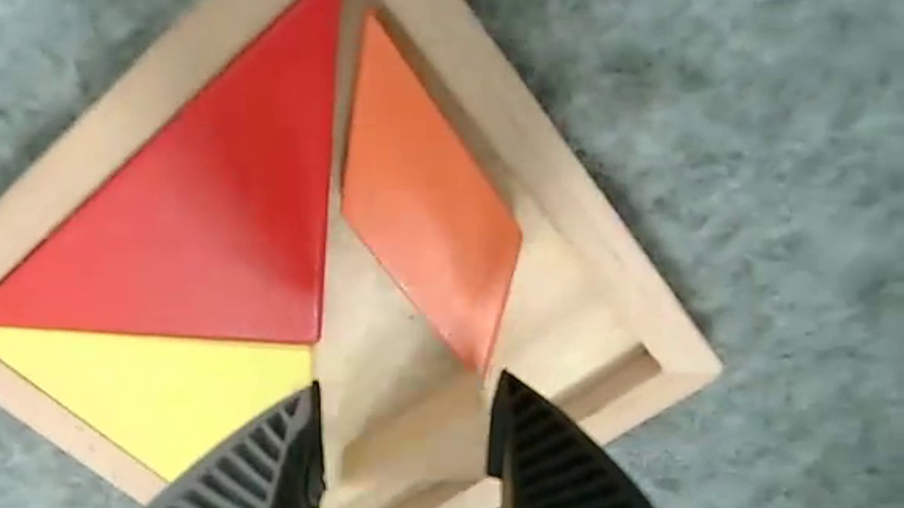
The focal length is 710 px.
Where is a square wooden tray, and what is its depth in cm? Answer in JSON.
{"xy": [590, 260], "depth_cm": 13.0}
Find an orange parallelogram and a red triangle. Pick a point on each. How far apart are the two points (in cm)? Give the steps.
Orange parallelogram: at (425, 205), depth ~ 12.2 cm
Red triangle: at (198, 238), depth ~ 12.4 cm
Offset in the image plane ~ 4.0 cm
Depth offset = 12.4 - 12.2 = 0.2 cm
Total distance = sqrt(offset in the image plane**2 + depth offset**2) = sqrt(4.0**2 + 0.2**2) = 4.0 cm
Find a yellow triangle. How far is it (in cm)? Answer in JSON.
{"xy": [151, 386], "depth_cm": 14.5}
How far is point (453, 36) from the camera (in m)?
0.105
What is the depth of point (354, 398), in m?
0.151
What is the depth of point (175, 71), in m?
0.107
